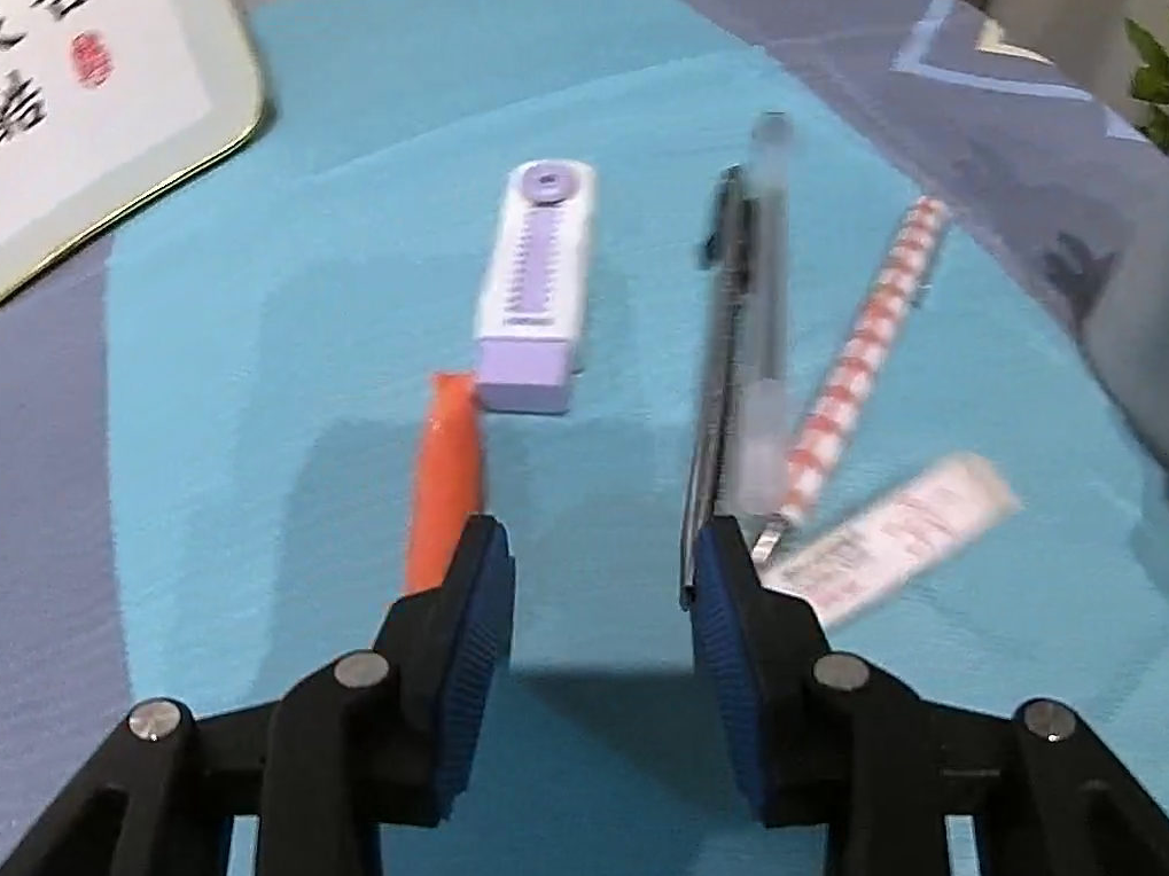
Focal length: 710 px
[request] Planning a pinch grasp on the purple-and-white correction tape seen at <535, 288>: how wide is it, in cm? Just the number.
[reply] 2.4
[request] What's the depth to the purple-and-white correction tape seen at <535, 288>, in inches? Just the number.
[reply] 6.2
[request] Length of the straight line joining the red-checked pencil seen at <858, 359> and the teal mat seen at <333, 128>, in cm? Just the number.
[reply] 18.9
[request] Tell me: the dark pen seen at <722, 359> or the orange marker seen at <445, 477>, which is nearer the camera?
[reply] orange marker
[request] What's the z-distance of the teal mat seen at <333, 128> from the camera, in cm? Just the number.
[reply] 22.6
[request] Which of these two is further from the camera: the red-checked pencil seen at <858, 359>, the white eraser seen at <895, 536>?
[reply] red-checked pencil
